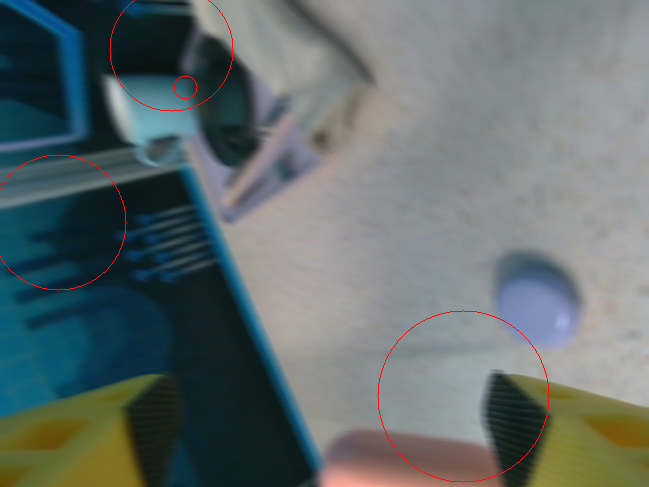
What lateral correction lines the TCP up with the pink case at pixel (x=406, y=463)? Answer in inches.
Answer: right: 0.9
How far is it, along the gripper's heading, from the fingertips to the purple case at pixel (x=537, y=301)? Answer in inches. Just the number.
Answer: 4.9
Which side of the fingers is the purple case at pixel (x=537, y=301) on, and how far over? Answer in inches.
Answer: right: 4.8
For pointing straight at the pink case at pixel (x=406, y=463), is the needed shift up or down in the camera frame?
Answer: down
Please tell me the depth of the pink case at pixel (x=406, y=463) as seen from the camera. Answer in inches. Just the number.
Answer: 4.5
